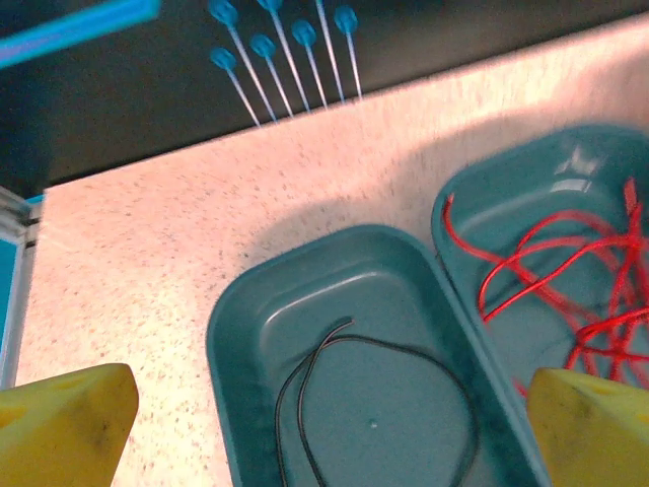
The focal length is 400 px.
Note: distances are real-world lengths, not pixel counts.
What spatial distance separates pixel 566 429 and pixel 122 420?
0.314 ft

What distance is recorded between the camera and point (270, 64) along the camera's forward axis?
13.87 inches

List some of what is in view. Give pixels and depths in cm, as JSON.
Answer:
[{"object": "bench", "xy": [151, 254], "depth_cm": 38.2}]

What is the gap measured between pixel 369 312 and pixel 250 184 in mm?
174

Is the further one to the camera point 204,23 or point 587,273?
point 204,23

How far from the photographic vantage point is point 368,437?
0.914 ft

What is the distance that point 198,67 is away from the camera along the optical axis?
0.344 m

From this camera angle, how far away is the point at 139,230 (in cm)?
39.5

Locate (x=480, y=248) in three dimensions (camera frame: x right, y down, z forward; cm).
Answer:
(12.3, 0.4, 31.1)

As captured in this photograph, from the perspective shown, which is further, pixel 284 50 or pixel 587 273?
pixel 284 50

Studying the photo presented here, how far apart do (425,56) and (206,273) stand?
11.38 inches

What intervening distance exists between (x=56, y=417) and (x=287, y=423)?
246mm

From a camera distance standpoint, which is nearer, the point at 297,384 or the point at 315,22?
the point at 297,384

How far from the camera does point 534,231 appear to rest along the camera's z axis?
30.5cm

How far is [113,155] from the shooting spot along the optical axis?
1.397 ft

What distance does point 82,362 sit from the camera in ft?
1.156

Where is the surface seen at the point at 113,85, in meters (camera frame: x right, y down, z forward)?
(-0.187, -0.139, 0.346)

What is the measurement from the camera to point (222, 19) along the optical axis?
309 millimetres
